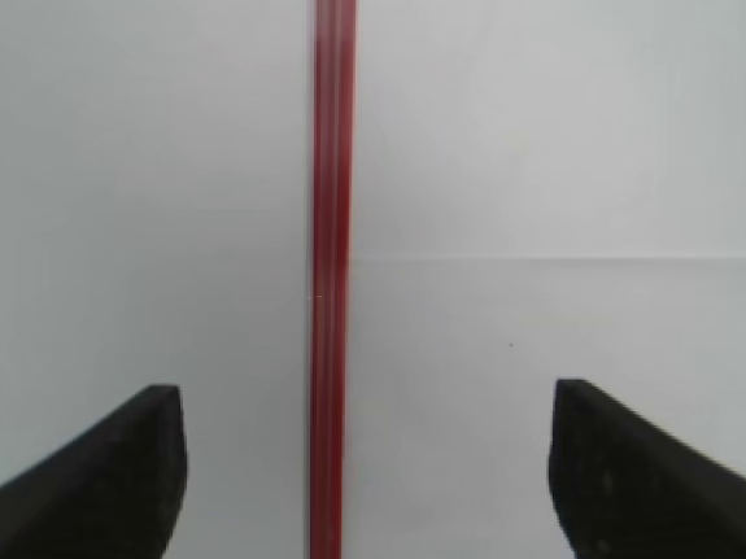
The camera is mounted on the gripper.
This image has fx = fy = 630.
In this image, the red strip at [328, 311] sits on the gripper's left.
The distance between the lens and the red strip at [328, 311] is 19.2 centimeters.
